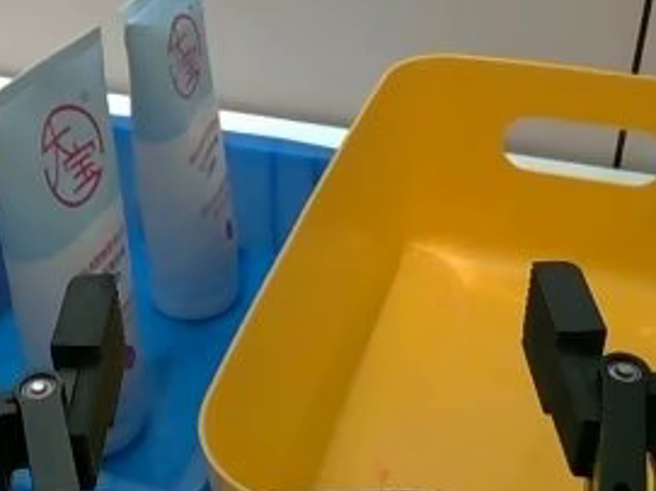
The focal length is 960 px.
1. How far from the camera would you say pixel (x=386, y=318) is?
Pixel (x=386, y=318) has a depth from the camera of 50 cm.
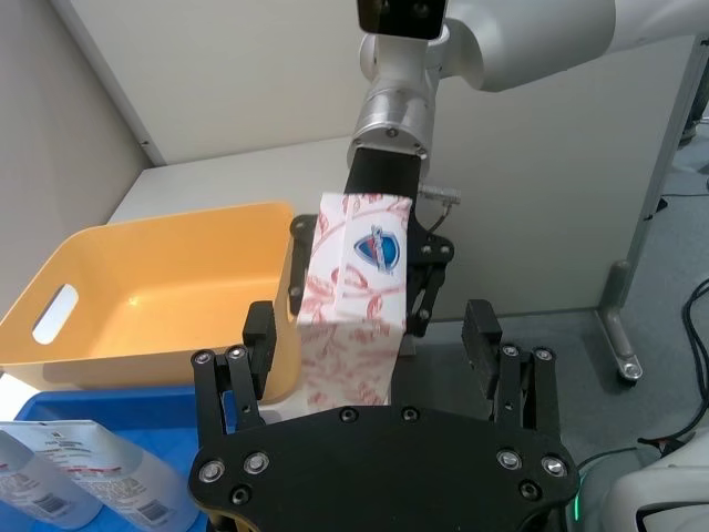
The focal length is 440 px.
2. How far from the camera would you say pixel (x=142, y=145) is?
Pixel (x=142, y=145) has a depth from the camera of 84 cm.
